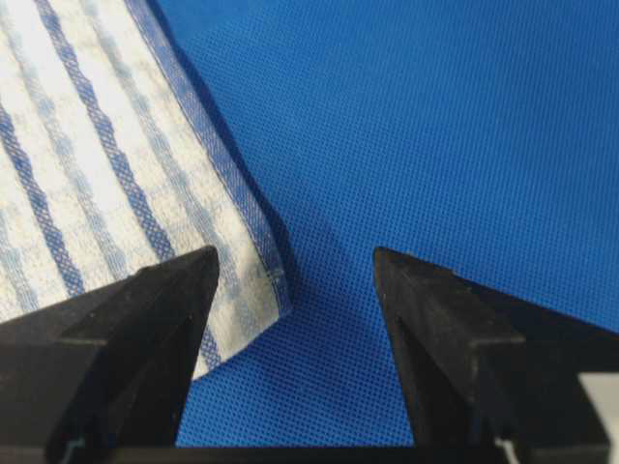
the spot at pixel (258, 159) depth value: 19.6 cm
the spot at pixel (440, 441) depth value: 11.3 cm
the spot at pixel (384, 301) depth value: 14.5 cm
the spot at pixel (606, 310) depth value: 19.0 cm
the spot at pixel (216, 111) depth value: 20.1 cm
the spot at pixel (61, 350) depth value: 8.6 cm
